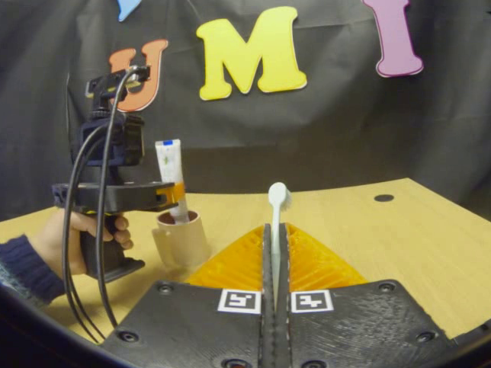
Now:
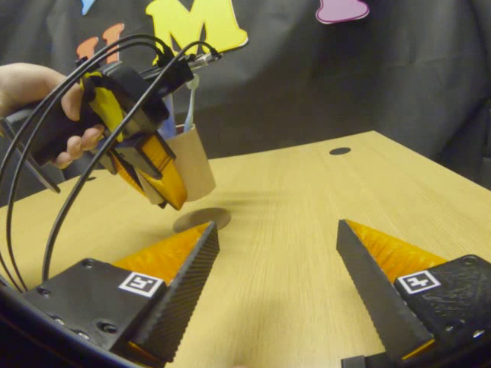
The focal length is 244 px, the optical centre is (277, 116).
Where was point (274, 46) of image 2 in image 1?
[332, 94]
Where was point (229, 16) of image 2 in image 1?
[290, 55]
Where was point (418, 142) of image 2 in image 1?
[448, 191]
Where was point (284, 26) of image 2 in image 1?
[345, 75]
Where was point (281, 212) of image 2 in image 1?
[353, 262]
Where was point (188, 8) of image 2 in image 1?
[245, 38]
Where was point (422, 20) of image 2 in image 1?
[466, 78]
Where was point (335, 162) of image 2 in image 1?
[381, 209]
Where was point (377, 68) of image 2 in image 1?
[422, 121]
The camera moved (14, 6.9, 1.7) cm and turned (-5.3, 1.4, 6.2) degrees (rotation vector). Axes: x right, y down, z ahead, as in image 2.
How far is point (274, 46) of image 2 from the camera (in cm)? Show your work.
In image 1: (332, 94)
Lens distortion: too large to triangulate
Estimated depth: about 67.3 cm
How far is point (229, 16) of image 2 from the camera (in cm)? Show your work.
In image 1: (290, 55)
Lens distortion: too large to triangulate
Estimated depth: about 68.8 cm
